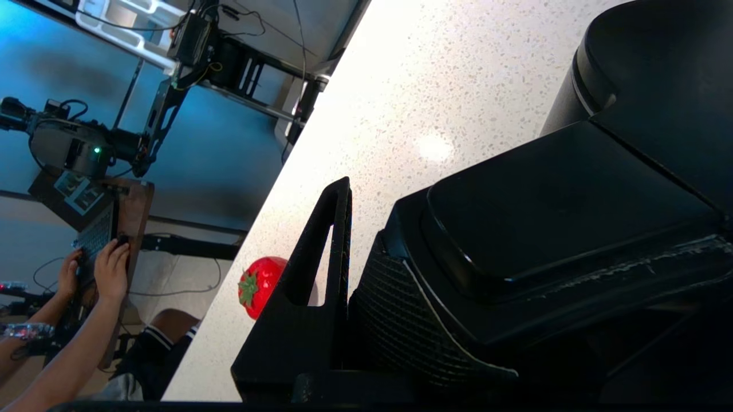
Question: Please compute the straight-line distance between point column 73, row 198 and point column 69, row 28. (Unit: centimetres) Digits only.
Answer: 54.4

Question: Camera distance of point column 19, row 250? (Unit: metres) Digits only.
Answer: 1.394

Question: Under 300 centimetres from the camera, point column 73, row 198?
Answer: Yes.

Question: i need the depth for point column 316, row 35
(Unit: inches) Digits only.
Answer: 65.2

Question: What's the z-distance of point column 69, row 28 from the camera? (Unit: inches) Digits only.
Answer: 46.5

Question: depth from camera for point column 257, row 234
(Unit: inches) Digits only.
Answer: 21.7

